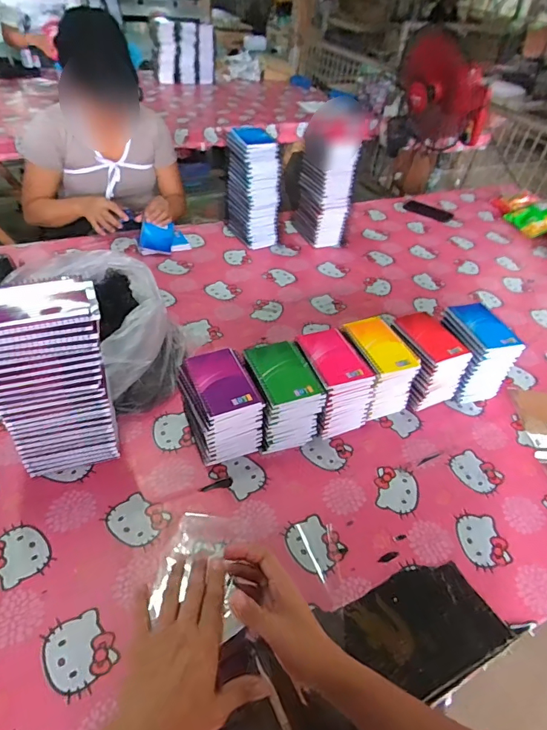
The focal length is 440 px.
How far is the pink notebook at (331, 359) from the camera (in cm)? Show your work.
Edges: (297, 337), (373, 383)
Actual size ≈ 14.9 cm
Size in the image = sqrt((373 - 297)^2 + (383 - 337)^2) = 89 px
Distance = focal length * actual size / size in the image = 440 * 14.9 / 89 = 73.7 cm
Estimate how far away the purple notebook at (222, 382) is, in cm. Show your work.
Edges: (185, 360), (262, 406)
Actual size ≈ 13.8 cm
Size in the image = sqrt((262 - 185)^2 + (406 - 360)^2) = 90 px
Distance = focal length * actual size / size in the image = 440 * 13.8 / 90 = 67.5 cm
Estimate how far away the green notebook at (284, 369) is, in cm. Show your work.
Edges: (244, 351), (325, 395)
Actual size ≈ 14.6 cm
Size in the image = sqrt((325 - 244)^2 + (395 - 351)^2) = 92 px
Distance = focal length * actual size / size in the image = 440 * 14.6 / 92 = 69.8 cm
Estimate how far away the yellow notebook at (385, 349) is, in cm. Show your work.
Edges: (370, 317), (416, 374)
Actual size ≈ 12.9 cm
Size in the image = sqrt((416 - 370)^2 + (374 - 317)^2) = 73 px
Distance = focal length * actual size / size in the image = 440 * 12.9 / 73 = 77.8 cm
